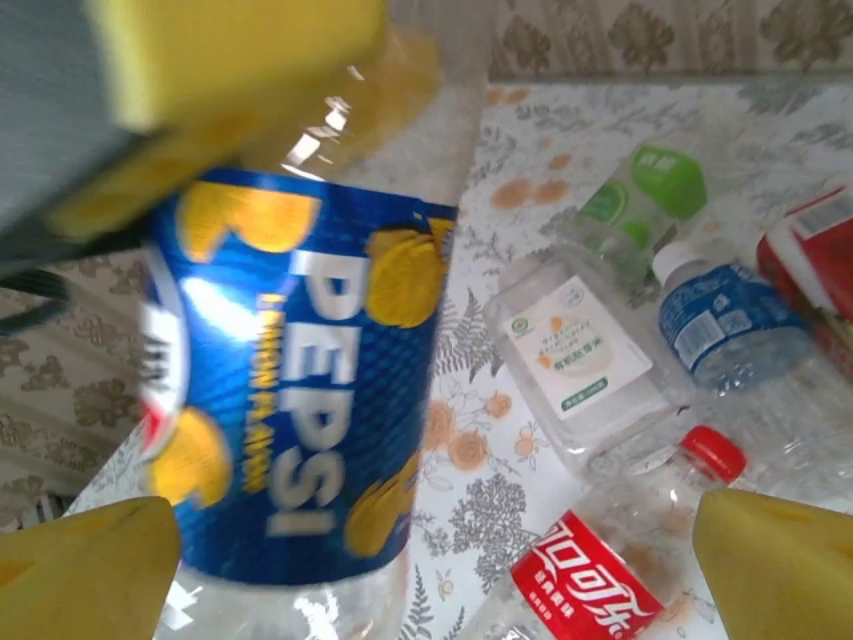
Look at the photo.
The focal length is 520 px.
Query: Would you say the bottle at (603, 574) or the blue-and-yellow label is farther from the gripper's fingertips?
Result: the bottle
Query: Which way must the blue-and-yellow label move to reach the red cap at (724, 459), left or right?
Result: right
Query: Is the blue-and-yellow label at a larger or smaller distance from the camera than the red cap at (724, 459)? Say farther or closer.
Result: closer
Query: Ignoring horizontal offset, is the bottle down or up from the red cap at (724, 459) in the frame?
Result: down
